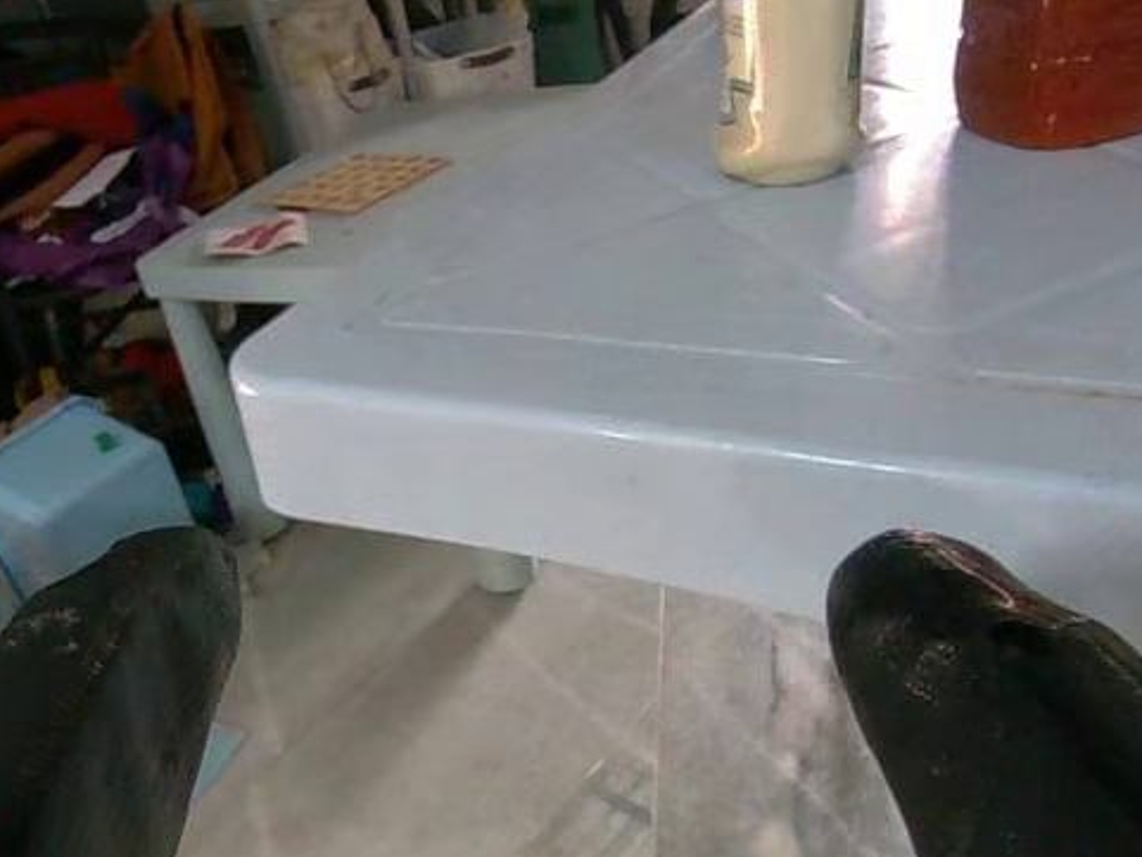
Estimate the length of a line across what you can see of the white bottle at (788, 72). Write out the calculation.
Actual span ≈ 3.8 cm
Endpoints: (726, 72), (859, 74)
Apparent span = √((859 − 726)² + (74 − 72)²) = 133 px
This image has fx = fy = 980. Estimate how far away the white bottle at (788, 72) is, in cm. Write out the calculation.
Depth = focal length × actual span ÷ apparent span = 980 × 3.8 ÷ 133 = 28.0 cm
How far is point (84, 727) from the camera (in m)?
0.066
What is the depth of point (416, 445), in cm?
24.0
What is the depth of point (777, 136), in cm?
29.2
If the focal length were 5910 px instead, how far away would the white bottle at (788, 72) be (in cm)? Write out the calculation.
Depth = focal length × actual span ÷ apparent span = 5910 × 3.8 ÷ 133 = 168.9 cm
